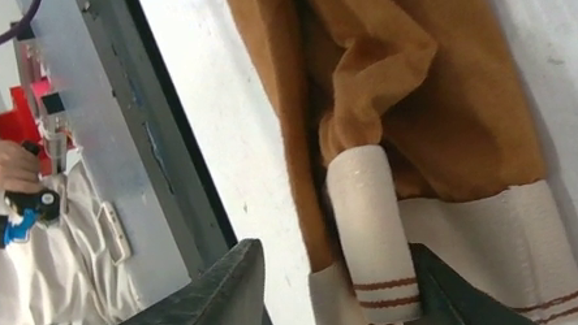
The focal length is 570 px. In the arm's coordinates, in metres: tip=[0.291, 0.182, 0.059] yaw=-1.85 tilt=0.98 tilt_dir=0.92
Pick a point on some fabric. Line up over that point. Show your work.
Fabric: at (370, 30)
Spot straight below the gripper: (451, 200)
Offset right in the image ≈ -0.013 m
Offset up in the image ≈ 0.052 m
Image right, in the arm's axes = (cos(yaw), sin(yaw)) = (cos(-1.85), sin(-1.85)) = (-0.276, -0.961)
Image up, in the arm's axes = (-sin(yaw), cos(yaw)) = (0.961, -0.276)
Move = offset right · image right + offset up · image up = -0.013 · (-0.276, -0.961) + 0.052 · (0.961, -0.276) = (0.054, -0.002) m
Goal = tip + move = (0.291, 0.182) + (0.054, -0.002) = (0.345, 0.180) m
Length of the move = √(0.054² + (-0.002)²) = 0.054 m
Lined up before moving (within 0.02 m)? 0.054 ≥ 0.02, so no
